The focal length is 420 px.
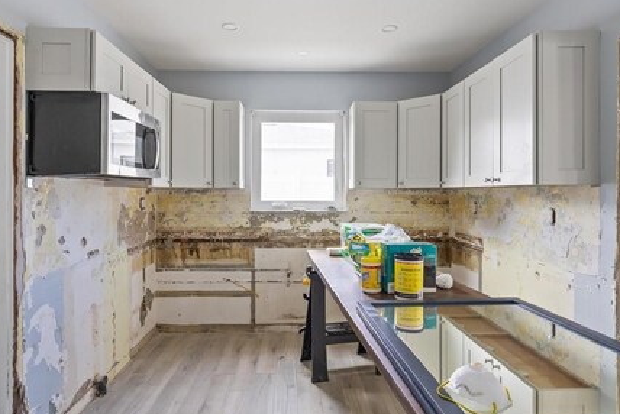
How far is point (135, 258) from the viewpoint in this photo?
3.52 m

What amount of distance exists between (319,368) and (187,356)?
46.0 inches

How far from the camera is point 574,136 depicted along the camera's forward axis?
212cm

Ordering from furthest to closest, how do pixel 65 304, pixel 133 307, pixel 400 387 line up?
pixel 133 307
pixel 65 304
pixel 400 387

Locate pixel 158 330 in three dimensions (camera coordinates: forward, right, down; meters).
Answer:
(4.04, -1.43, 1.16)

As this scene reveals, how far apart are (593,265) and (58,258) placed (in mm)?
2812

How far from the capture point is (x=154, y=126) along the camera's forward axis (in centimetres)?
247

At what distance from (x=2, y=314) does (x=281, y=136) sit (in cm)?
271

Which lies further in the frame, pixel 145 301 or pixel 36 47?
pixel 145 301

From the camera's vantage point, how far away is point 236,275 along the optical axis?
161 inches

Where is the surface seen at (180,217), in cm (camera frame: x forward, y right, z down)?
(406, -125, 10)

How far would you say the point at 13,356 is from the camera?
1979 millimetres

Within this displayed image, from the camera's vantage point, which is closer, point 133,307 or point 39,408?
point 39,408

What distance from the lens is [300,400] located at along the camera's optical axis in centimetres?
279

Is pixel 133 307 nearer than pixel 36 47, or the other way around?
pixel 36 47

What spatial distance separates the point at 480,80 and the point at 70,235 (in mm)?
2706

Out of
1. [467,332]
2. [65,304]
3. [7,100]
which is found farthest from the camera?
[65,304]

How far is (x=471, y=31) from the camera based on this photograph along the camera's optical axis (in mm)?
2993

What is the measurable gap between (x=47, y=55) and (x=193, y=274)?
2.48 m

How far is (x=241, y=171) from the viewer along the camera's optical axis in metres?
3.74

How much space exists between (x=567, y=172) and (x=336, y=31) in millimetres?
1735

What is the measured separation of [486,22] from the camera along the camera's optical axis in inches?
112

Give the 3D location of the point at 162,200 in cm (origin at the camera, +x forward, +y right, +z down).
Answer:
(405, -141, -7)
